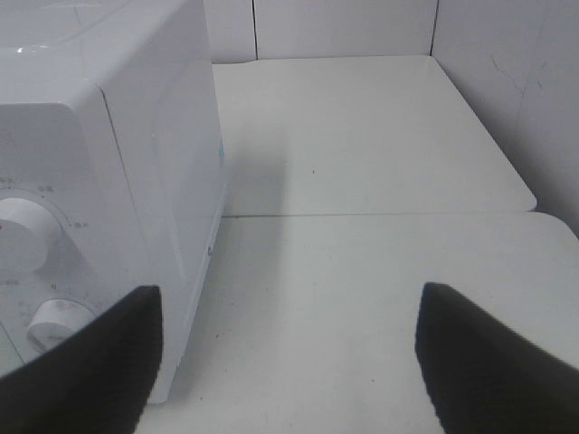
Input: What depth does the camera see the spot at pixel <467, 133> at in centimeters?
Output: Approximately 72.2 cm.
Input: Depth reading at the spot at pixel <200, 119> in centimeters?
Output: Close to 44.1 cm.
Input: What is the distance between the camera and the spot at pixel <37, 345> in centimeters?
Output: The spot at pixel <37, 345> sits about 28.0 cm away.
